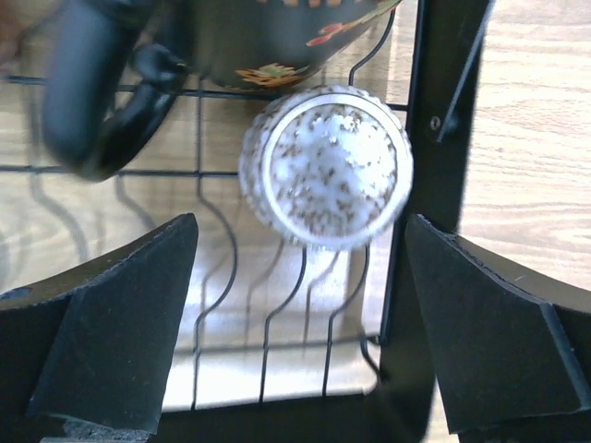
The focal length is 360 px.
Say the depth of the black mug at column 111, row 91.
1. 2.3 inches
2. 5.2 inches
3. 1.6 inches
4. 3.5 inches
4.
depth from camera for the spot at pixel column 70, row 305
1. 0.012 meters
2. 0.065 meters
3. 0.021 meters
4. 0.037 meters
2.
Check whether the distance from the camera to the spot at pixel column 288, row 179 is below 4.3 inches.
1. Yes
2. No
2.
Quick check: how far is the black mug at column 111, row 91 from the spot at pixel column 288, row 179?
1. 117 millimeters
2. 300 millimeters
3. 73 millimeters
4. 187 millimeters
3.
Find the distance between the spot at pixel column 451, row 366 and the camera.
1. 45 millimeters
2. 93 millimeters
2.
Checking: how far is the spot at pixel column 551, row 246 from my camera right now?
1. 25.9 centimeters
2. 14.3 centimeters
1.
